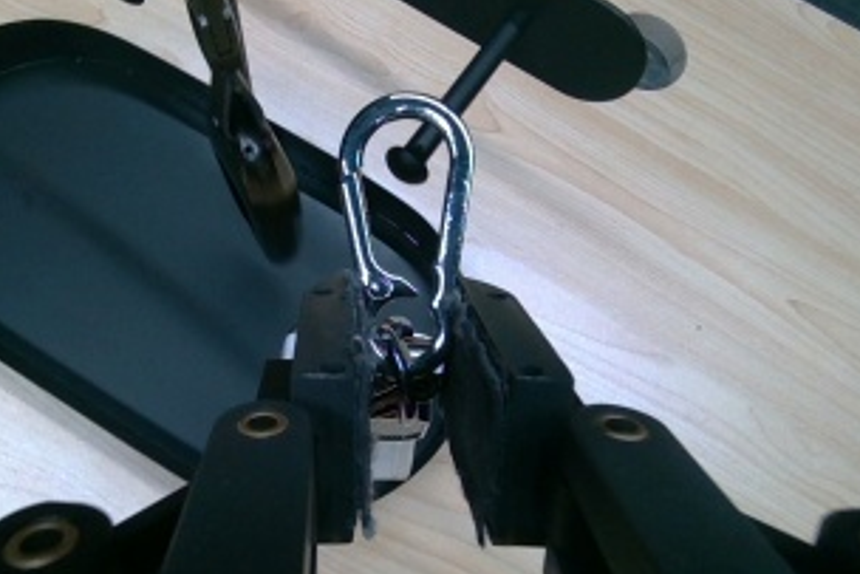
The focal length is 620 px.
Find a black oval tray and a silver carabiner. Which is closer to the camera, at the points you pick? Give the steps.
Black oval tray: at (55, 224), depth ≈ 29.9 cm
Silver carabiner: at (386, 289), depth ≈ 11.4 cm
Comparison: 11.4 < 29.9
Closer to the camera: silver carabiner
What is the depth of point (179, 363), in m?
0.288
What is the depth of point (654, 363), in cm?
30.4
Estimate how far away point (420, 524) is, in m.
0.279
